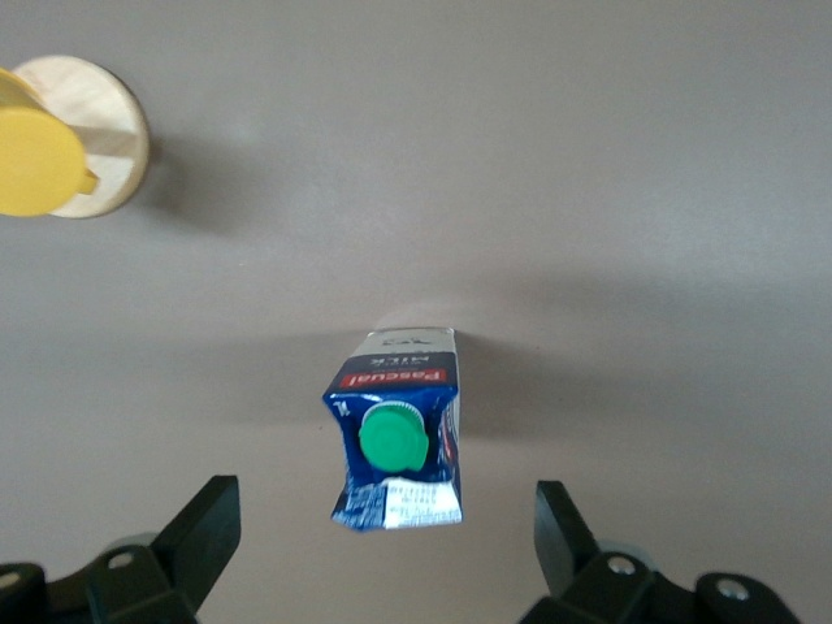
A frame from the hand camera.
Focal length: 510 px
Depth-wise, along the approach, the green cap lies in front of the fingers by 82 millimeters.
